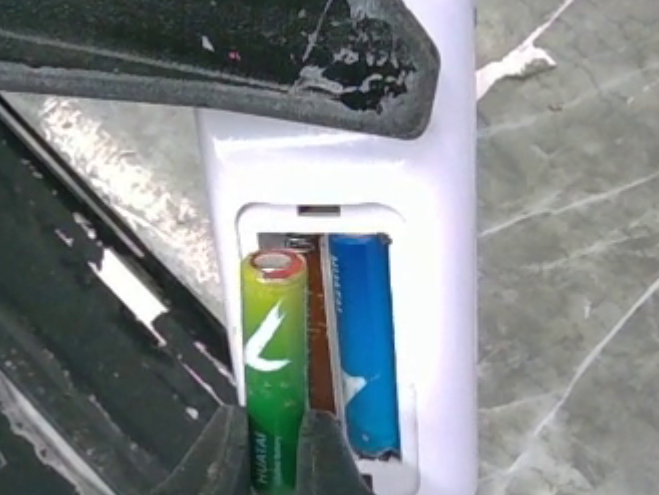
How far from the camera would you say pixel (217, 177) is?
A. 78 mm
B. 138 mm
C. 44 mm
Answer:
B
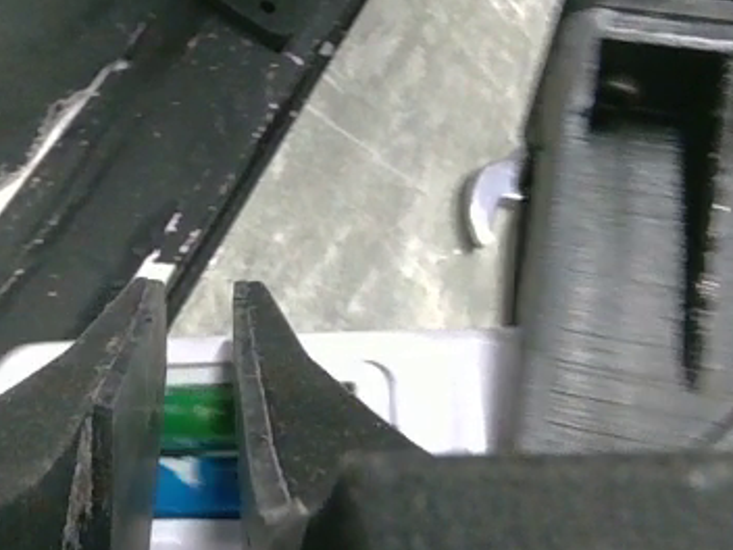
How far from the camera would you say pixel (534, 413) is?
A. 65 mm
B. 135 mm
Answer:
B
